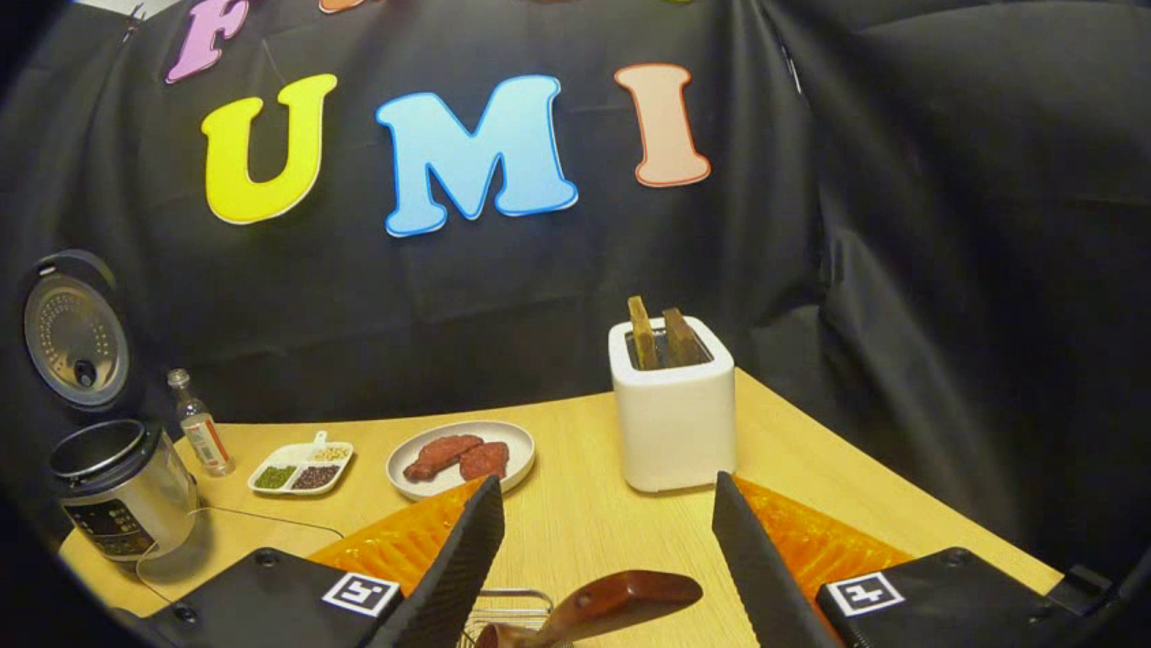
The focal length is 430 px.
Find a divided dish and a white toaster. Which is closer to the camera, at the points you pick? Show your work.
Divided dish: at (302, 468), depth ~ 49.1 cm
White toaster: at (673, 416), depth ~ 40.5 cm
Comparison: 40.5 < 49.1
Closer: white toaster
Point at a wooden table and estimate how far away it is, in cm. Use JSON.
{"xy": [607, 509], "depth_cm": 42.1}
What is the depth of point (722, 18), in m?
0.901
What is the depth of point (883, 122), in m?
0.703
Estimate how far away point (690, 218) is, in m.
0.929
